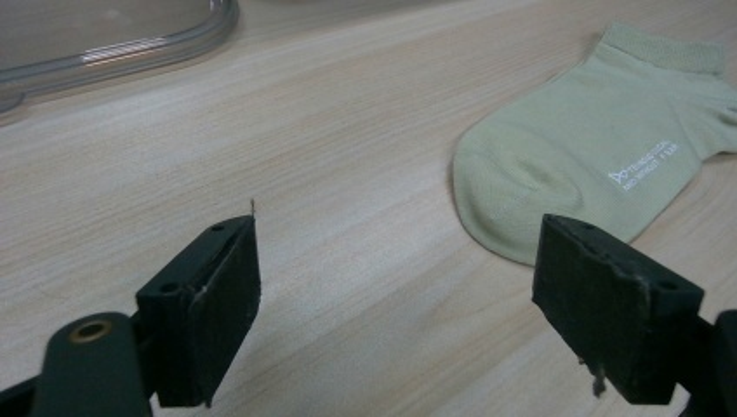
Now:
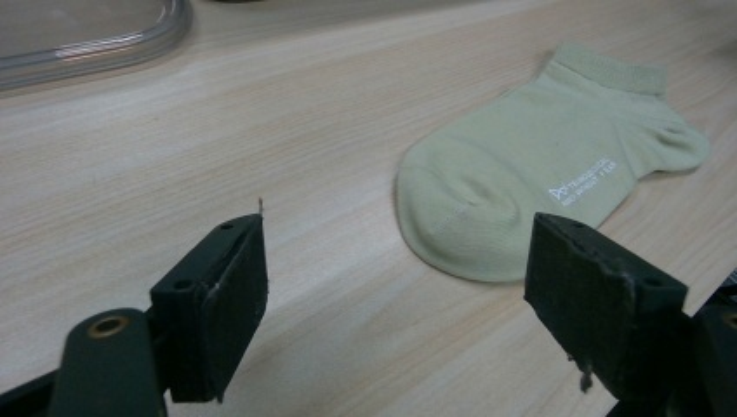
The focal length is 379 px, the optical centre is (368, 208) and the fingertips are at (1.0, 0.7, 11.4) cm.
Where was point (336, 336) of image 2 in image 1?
[403, 322]
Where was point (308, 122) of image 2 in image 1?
[358, 111]
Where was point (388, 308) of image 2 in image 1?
[452, 295]
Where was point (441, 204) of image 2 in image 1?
[500, 189]
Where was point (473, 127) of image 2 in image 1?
[525, 112]
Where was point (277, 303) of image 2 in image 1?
[342, 290]
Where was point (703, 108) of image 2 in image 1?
out of view
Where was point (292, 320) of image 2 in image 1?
[358, 307]
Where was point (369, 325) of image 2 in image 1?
[435, 312]
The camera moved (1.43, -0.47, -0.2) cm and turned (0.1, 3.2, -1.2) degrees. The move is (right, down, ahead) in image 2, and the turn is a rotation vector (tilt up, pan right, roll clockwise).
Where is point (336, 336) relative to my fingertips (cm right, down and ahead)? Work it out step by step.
Same point in image 1: (403, 322)
Lens distortion: small
Corrected for the turn = (403, 322) rotated by (-0.1, -3.2, 1.2) degrees = (379, 323)
Disparity in x = 379 - 336 = 43 px
Pixels from centre = 379 - 368 = 11 px
Depth = (focal length * move right - pixels from centre * move ahead) / disparity = (379 * 1.43 - 11 * (-0.2)) / 43 = (541.97 - (-2.2)) / 43 = 544.17 / 43 = 12.7 cm
Right of the camera = (x - centre x) * depth / focal length = (336 - 368) * 12.7 / 379 = -1.1 cm
Down from the camera = (y - centre y) * depth / focal length = (336 - 208) * 12.7 / 379 = 4.3 cm
From the fingertips = (right, down, depth) - fingertips = (-1.1, 4.3, 12.7) - (1.0, 0.7, 11.4) = (-2.1, 3.6, 1.3) cm
Between the fingers? no
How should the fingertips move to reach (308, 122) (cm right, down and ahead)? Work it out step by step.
Same point in image 1: (358, 111)
Lens distortion: small
Corrected for the turn = (358, 111) rotated by (-0.1, -3.2, 1.2) degrees = (339, 111)
Disparity in x = 339 - 308 = 31 px
Pixels from centre = 339 - 368 = -29 px
Depth = (focal length * move right - pixels from centre * move ahead) / disparity = (379 * 1.43 - (-29) * (-0.2)) / 31 = (541.97 - 5.8) / 31 = 536.17 / 31 = 17.3 cm
Right of the camera = (x - centre x) * depth / focal length = (308 - 368) * 17.3 / 379 = -2.7 cm
Down from the camera = (y - centre y) * depth / focal length = (122 - 208) * 17.3 / 379 = -3.9 cm
From the fingertips = (right, down, depth) - fingertips = (-2.7, -3.9, 17.3) - (1.0, 0.7, 11.4) = (-3.7, -4.6, 5.9) cm
Between the fingers? no
